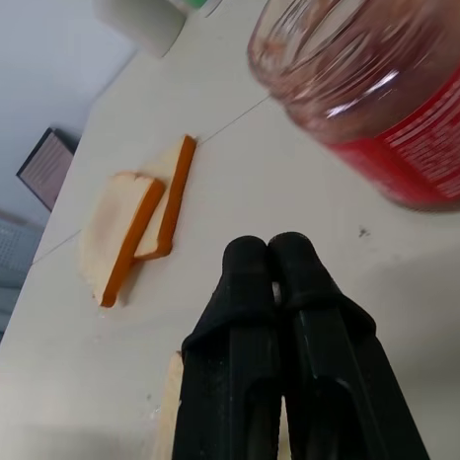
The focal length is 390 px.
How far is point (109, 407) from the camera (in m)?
0.269
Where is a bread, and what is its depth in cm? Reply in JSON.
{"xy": [115, 230], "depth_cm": 33.7}
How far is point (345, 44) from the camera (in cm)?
9.6
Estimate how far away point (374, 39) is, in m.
0.094
